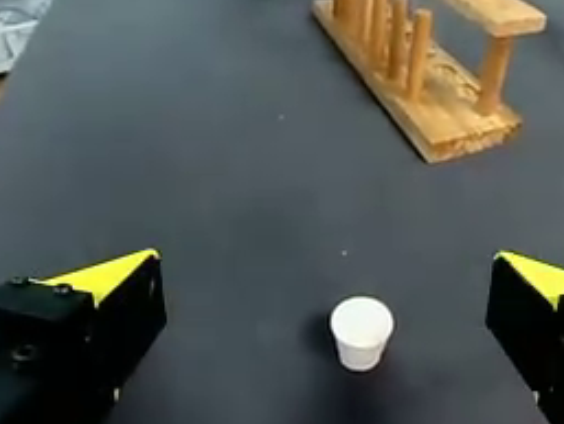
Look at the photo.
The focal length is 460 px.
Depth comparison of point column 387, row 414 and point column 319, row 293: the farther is point column 319, row 293.
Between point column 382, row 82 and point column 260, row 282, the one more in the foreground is point column 260, row 282.
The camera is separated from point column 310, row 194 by 0.248 metres.
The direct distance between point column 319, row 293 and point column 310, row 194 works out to 0.064 metres.
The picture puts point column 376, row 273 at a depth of 0.208 metres.
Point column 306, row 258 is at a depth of 0.217 metres.
